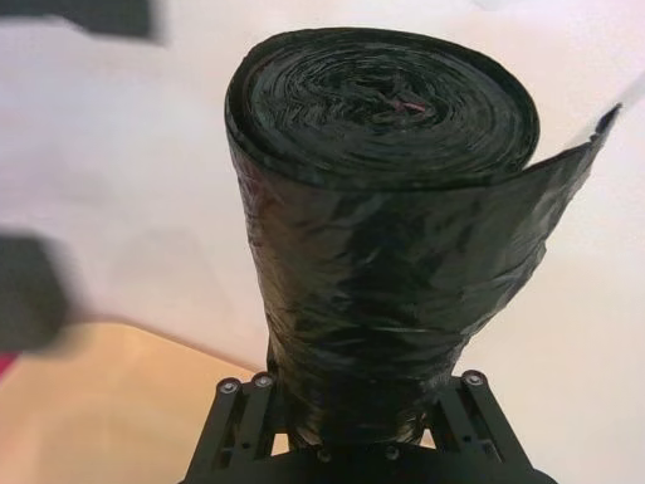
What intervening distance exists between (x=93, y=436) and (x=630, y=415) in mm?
340

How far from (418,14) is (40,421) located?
1.098ft

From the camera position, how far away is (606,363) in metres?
0.277

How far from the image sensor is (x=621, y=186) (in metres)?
0.225

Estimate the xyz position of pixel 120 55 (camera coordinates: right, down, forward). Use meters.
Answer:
(-0.097, -0.089, 0.233)

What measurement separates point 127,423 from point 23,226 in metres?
0.151

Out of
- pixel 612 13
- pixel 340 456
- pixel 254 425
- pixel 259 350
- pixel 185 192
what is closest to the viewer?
pixel 340 456

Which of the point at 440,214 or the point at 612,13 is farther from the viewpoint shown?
the point at 612,13

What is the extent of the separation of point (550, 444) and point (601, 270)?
13.2cm

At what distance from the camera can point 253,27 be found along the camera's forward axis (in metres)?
0.215

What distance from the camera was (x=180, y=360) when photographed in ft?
1.088

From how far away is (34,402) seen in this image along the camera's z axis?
0.322 meters

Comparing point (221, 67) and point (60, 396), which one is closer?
point (221, 67)

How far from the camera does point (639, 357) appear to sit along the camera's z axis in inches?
10.65

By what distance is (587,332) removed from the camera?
0.887 feet

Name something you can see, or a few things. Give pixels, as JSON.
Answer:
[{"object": "roll", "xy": [381, 220]}]

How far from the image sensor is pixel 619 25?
0.190 metres

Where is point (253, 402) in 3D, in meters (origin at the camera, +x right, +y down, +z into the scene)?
(-0.020, 0.046, 0.142)
